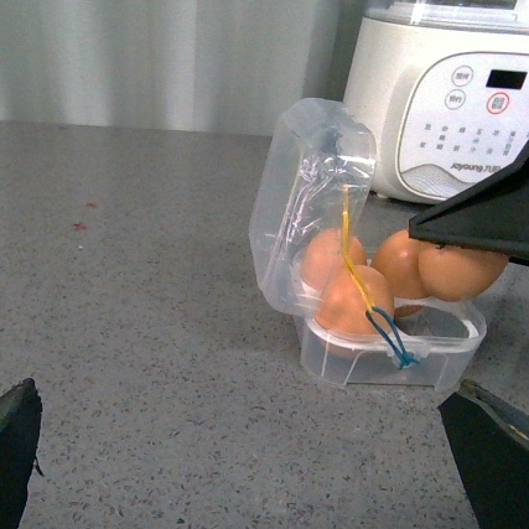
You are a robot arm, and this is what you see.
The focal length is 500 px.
Question: What's the left-right separation from the fingertips to the box at (384, 356), in inches? Positive means right.
Answer: 3.5

Question: From the fingertips, how far forward (along the gripper axis) is the box at (384, 356), in inches?
Answer: 5.2

